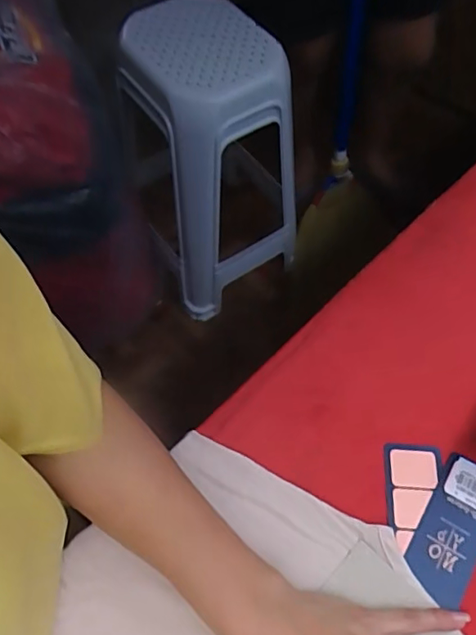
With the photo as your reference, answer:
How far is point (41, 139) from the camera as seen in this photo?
822mm

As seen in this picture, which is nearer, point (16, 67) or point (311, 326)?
point (311, 326)

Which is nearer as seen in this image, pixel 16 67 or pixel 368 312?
pixel 368 312

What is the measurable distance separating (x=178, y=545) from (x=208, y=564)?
23 millimetres

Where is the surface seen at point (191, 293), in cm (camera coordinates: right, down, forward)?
(-12.3, -6.5, 141.2)

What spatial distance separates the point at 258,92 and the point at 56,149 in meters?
0.394

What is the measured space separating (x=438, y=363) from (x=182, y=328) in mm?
1094

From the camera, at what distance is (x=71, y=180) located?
0.918 meters

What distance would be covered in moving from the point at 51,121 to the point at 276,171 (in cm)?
76.7

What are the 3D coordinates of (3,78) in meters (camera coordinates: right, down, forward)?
(-0.367, -0.375, 0.832)

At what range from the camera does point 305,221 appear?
62.05 inches

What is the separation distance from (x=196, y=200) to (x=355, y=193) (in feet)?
1.842

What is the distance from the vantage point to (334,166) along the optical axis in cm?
137.0

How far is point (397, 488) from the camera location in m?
0.405

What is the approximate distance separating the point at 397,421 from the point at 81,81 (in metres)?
0.889

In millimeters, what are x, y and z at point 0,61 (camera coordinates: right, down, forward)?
(-381, -410, 853)

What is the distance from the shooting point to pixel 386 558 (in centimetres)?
37.4

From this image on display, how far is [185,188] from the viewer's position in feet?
4.014

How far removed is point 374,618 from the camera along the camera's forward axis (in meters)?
0.343

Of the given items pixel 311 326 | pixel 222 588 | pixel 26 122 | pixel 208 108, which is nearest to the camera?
pixel 222 588

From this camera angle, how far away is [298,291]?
150.0 centimetres

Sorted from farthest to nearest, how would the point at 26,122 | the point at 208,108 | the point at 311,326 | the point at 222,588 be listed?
the point at 208,108 > the point at 26,122 > the point at 311,326 > the point at 222,588

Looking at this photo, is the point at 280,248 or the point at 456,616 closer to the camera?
the point at 456,616
